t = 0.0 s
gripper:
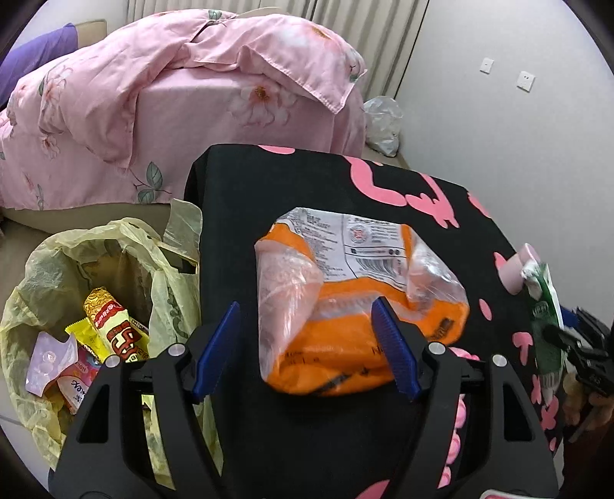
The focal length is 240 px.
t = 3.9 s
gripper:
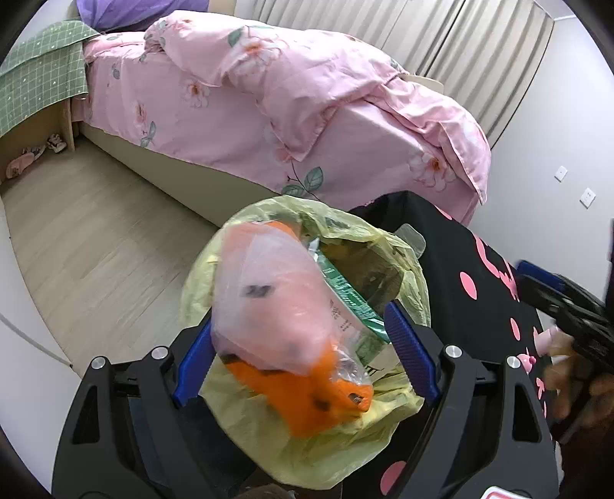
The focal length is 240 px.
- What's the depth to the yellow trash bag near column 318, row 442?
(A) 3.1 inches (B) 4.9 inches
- B
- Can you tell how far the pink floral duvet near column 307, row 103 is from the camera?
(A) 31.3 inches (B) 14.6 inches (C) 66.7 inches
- B
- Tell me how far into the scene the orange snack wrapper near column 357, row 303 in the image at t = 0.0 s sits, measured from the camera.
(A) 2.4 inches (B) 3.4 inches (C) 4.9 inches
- C
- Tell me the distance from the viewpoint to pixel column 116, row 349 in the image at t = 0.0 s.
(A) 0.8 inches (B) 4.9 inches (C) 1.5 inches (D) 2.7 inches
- B
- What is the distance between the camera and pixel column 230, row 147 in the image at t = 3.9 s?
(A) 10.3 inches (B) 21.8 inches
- B
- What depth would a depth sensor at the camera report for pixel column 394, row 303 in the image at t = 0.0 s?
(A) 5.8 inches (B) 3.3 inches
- A
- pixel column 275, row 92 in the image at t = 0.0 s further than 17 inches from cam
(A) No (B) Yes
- A
